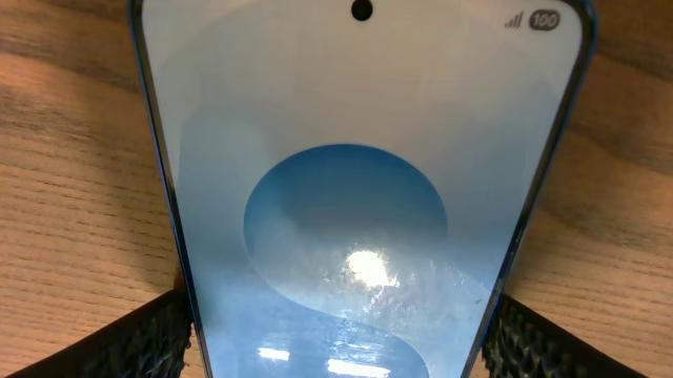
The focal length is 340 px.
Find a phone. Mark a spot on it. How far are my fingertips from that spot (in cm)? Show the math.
Where the fingertips would meet: pixel (335, 310), depth ≈ 9.5 cm
Phone: pixel (359, 117), depth ≈ 6.2 cm
Forward = object depth − fingertip depth = 6.2 − 9.5 = -3.3 cm
Right of the fingertips ≈ 0.5 cm
Down from the fingertips ≈ -4.7 cm
Distance = √(forward² + right² + down²) = √((-3.3)² + 0.5² + (-4.7)²) = 5.8 cm
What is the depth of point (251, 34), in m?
0.056
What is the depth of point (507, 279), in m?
0.089
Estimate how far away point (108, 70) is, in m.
0.066
